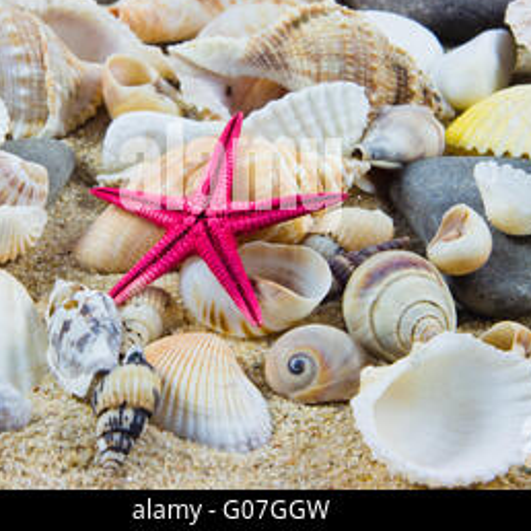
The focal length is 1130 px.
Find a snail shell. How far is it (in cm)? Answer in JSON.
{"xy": [396, 303], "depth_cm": 24.8}
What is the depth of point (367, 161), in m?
0.297
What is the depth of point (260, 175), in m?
0.276
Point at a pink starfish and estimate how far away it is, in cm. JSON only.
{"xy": [208, 225], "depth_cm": 25.9}
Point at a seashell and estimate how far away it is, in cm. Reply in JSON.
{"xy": [320, 56], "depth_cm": 31.2}
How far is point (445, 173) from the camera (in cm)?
28.9
